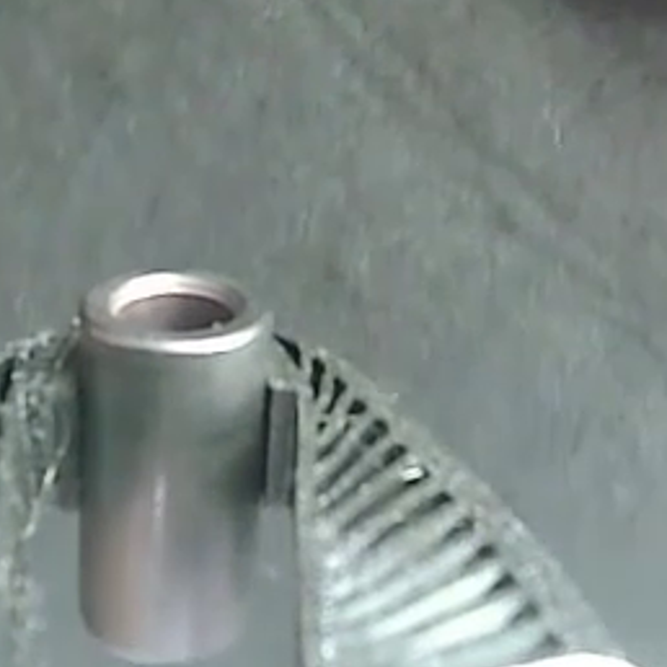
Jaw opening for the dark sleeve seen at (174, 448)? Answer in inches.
0.8 inches
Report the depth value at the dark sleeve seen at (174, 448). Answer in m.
Maybe 0.117 metres.
